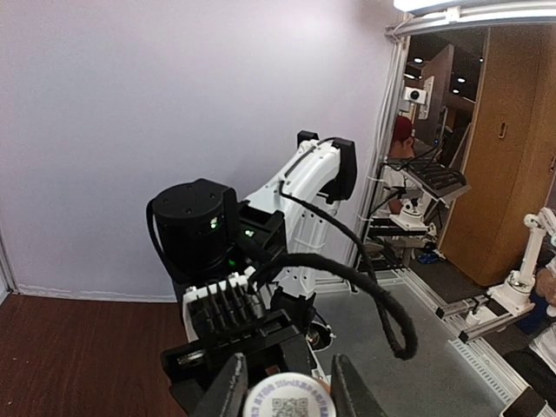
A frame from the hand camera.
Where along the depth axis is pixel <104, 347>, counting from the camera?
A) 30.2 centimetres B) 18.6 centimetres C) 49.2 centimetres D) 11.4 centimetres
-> C) 49.2 centimetres
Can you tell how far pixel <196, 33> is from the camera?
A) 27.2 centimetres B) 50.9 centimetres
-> B) 50.9 centimetres
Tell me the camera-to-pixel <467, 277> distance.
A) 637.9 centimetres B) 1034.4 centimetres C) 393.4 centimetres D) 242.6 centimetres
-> D) 242.6 centimetres
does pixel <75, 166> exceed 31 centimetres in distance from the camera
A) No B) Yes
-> B) Yes
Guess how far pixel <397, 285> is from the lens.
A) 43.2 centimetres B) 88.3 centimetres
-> B) 88.3 centimetres
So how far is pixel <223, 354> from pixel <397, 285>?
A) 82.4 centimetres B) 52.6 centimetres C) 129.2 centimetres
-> A) 82.4 centimetres
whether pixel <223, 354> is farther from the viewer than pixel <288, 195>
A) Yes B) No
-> B) No
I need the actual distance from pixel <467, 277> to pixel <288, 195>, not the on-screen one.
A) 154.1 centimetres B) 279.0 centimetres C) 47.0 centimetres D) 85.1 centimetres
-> B) 279.0 centimetres
